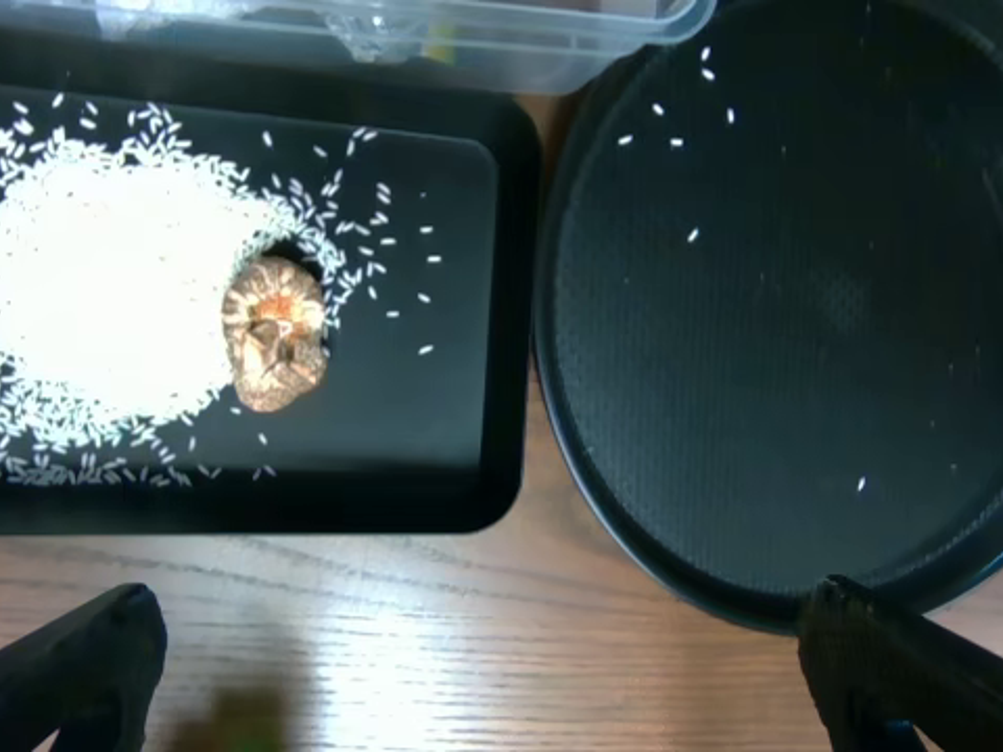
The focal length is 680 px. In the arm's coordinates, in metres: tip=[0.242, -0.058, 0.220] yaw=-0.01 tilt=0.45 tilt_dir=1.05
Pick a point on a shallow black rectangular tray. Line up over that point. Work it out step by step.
Shallow black rectangular tray: at (398, 448)
Where the gripper would land: (369, 414)
Error right in the picture ≈ 0.014 m
Error up in the picture ≈ -0.016 m
Picture right, in the arm's axes = (cos(yaw), sin(yaw)) = (cos(-0.01), sin(-0.01)) = (1.000, -0.010)
Picture up, in the arm's axes = (-sin(yaw), cos(yaw)) = (0.010, 1.000)
Move = error right * picture right + error up * picture up = 0.014 * (1.000, -0.010) + (-0.016) * (0.010, 1.000) = (0.014, -0.016) m
New position = tip + move = (0.242, -0.058) + (0.014, -0.016) = (0.256, -0.074) m
Length of the move = sqrt(0.014^2 + (-0.016)^2) = 0.021 m
Already lined up (within 0.02 m)? 0.021 >= 0.02, so no
